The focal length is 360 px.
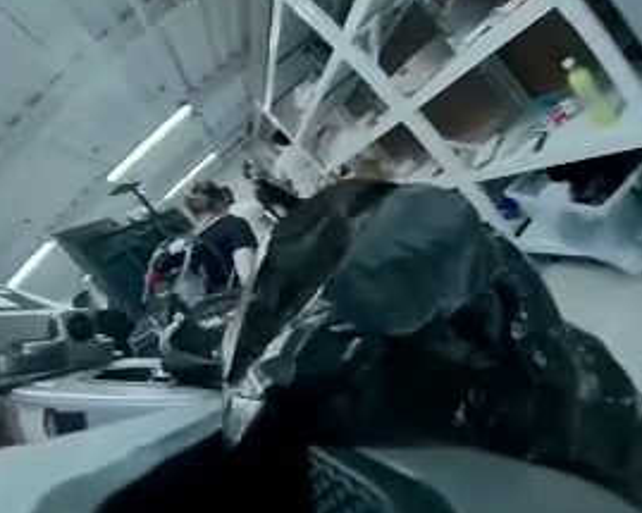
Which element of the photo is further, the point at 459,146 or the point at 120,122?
the point at 120,122

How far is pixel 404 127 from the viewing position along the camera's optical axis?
2661 mm

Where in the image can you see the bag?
(278,344)

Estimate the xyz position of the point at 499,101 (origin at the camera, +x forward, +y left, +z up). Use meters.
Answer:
(1.864, -1.020, 0.831)

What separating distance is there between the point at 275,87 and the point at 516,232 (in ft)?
7.12

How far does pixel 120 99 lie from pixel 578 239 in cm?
369.7

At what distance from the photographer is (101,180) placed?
4039 mm

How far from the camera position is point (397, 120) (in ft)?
5.72

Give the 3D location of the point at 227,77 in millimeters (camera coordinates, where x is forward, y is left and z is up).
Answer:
(4293, 1170, 2370)

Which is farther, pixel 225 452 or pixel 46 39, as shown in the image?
pixel 46 39

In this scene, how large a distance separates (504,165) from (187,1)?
7.927 ft

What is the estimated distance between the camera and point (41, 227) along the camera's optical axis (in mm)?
3681

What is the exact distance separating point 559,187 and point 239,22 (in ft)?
12.27

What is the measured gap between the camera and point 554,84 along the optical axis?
1.55 m

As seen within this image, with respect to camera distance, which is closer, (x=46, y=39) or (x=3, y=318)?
(x=3, y=318)

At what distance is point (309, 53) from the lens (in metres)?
1.99

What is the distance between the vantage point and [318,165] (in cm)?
363.2

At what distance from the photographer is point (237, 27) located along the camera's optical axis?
3581 mm
